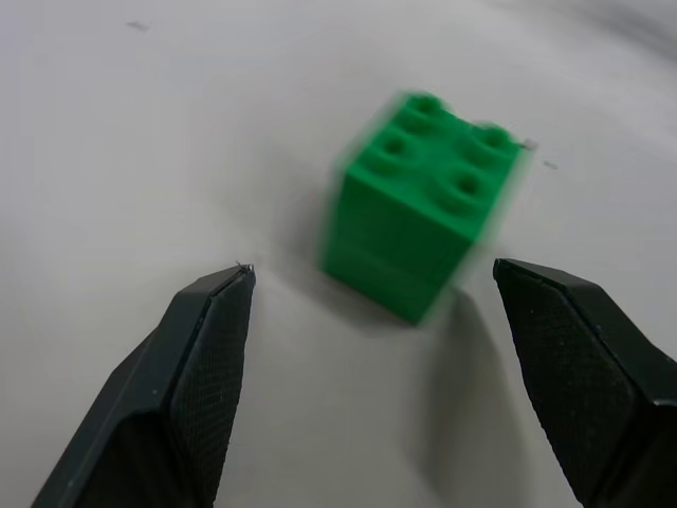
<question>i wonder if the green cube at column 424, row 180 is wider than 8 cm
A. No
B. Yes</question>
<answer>A</answer>
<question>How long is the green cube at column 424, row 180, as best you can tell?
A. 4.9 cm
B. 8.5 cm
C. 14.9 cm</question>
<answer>A</answer>
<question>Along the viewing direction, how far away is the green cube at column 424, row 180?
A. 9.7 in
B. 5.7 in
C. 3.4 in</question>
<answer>C</answer>
